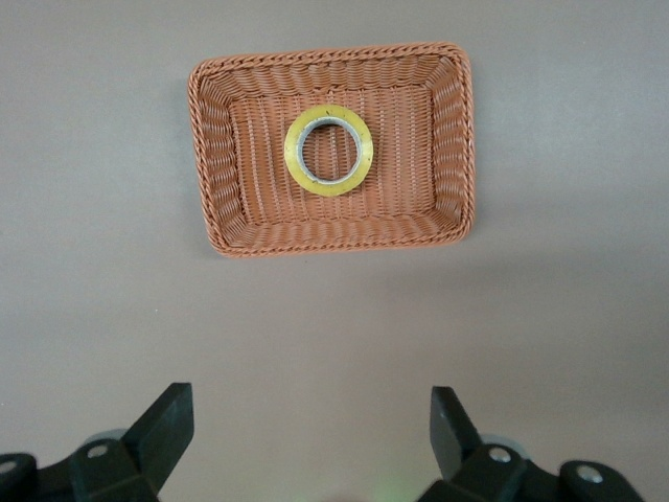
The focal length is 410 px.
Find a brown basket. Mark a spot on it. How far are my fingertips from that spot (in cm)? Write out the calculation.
Where the fingertips would meet: pixel (312, 408), depth ~ 16.4 cm
Brown basket: pixel (410, 91), depth ~ 54.5 cm
Ahead = object depth - fingertip depth = 54.5 - 16.4 = 38.1 cm
Right of the fingertips ~ 10.8 cm
Down from the fingertips ~ -28.4 cm
Straight-line distance = sqrt(ahead**2 + right**2 + down**2) = sqrt(38.1**2 + 10.8**2 + (-28.4)**2) = 48.7 cm
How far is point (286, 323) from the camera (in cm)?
61.7
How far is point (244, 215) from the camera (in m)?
0.58
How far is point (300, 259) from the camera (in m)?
0.60
